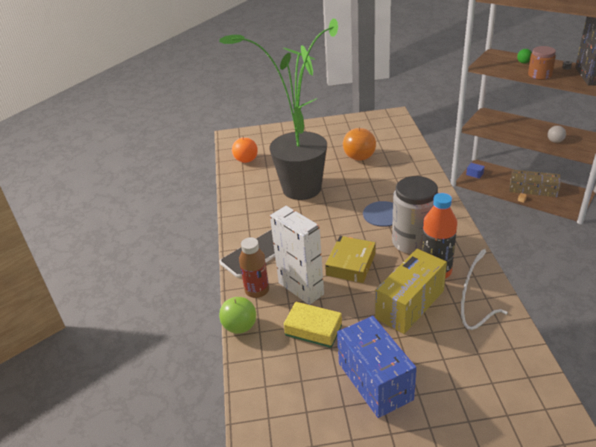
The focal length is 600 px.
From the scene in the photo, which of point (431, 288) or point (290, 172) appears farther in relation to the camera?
point (290, 172)

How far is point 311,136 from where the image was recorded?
1.346 meters

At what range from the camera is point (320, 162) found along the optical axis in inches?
51.21

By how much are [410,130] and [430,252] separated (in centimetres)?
56.4

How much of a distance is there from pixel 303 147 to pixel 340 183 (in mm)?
141

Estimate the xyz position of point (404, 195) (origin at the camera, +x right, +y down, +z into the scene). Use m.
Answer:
(0.198, -0.052, 1.108)

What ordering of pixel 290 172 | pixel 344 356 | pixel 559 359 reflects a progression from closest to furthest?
pixel 344 356, pixel 290 172, pixel 559 359

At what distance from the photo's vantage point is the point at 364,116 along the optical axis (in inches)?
64.63

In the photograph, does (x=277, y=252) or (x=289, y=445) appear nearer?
(x=289, y=445)

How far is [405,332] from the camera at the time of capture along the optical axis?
3.364ft

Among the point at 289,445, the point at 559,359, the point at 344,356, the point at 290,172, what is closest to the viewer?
the point at 289,445

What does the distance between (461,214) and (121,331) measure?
137.3cm

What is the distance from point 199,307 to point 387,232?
1148 mm

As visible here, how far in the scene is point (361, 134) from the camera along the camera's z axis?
4.669 ft

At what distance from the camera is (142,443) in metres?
1.780

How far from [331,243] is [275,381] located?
35.6 cm

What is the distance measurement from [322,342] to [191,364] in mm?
1101

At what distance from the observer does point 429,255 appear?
3.509 ft

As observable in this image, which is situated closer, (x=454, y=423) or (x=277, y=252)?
(x=454, y=423)

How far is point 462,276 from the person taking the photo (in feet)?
3.689

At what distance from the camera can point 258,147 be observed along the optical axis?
1.552 metres

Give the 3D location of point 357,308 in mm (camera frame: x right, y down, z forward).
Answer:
(107, 154, 1080)

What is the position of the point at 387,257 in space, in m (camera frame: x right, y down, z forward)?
(0.176, 0.067, 1.183)
